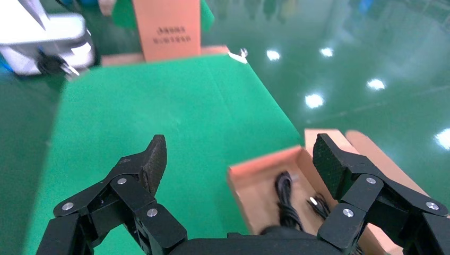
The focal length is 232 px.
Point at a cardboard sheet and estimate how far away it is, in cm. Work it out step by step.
Location: (165, 29)
Edge pixels: (138, 30), (200, 29)
Size in pixels = sqrt((200 - 138)^2 + (30 - 29)^2) = 62 px
True size ≈ 34.5 cm
Depth = focal length * true size / size in pixels = 232 * 34.5 / 62 = 129.1 cm
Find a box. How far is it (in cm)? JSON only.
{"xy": [249, 183], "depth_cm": 49.3}
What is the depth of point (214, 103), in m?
0.604
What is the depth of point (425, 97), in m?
1.433
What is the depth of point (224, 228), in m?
0.422
